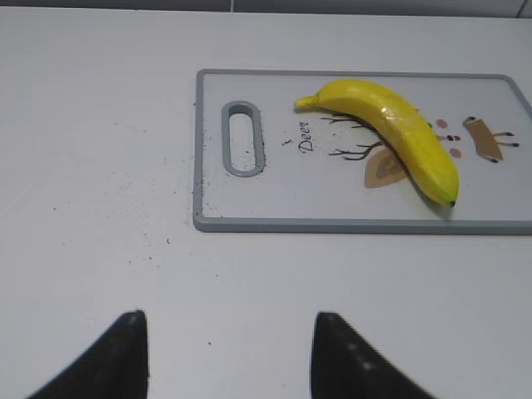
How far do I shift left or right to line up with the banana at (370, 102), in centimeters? 14.1 cm to the right.
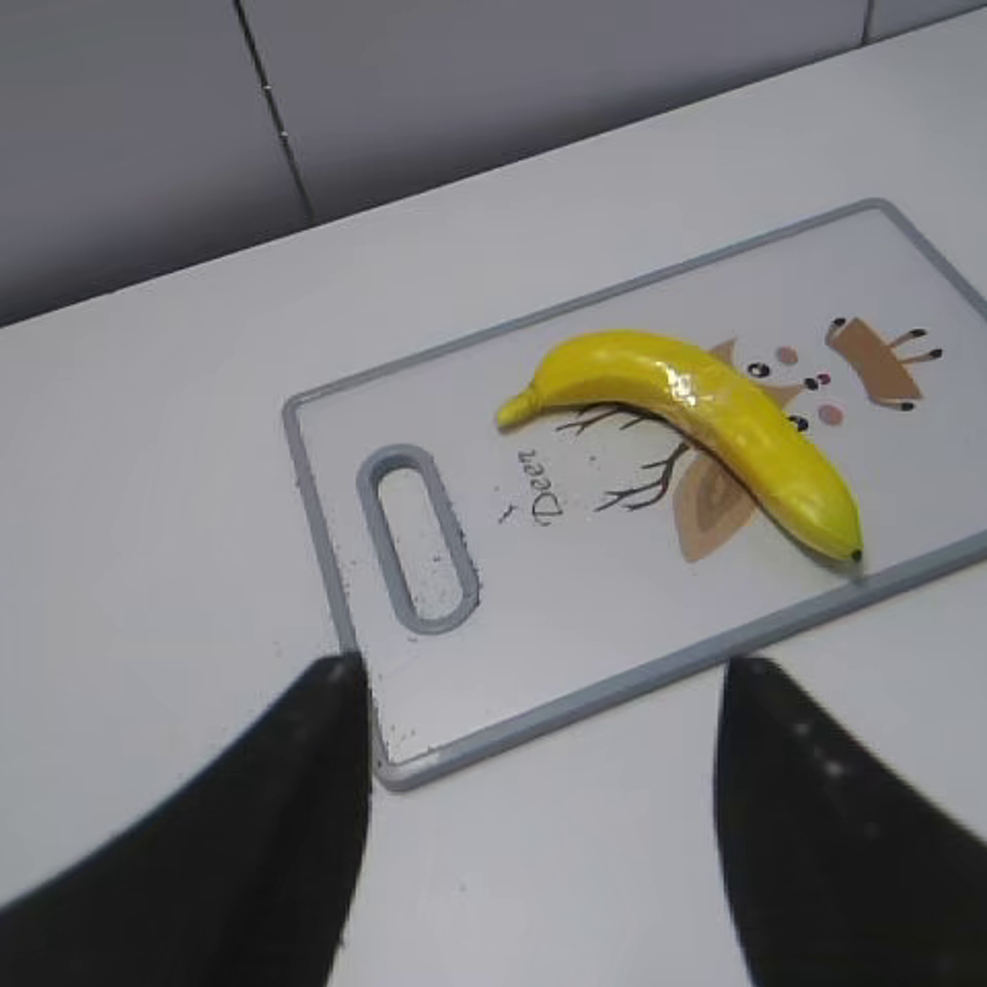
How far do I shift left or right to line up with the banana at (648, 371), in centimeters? 5.5 cm to the right.
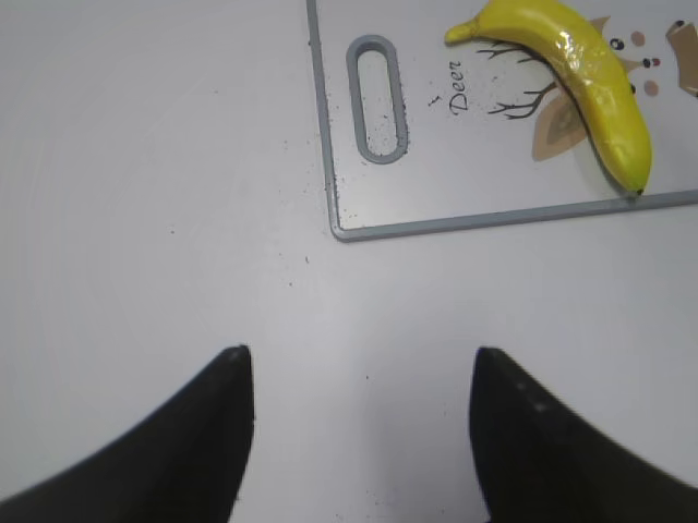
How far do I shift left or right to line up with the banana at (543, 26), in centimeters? 13.5 cm to the right.
